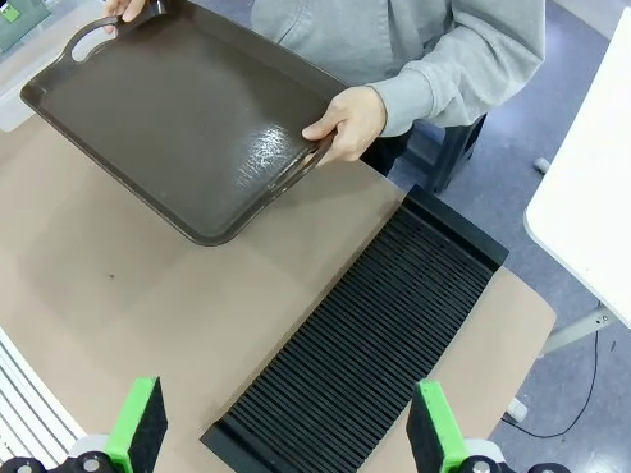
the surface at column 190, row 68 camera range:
59 cm
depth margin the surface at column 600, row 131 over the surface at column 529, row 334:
20 cm
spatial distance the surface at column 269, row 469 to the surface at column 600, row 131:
93 cm
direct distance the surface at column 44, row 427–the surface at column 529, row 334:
82 cm
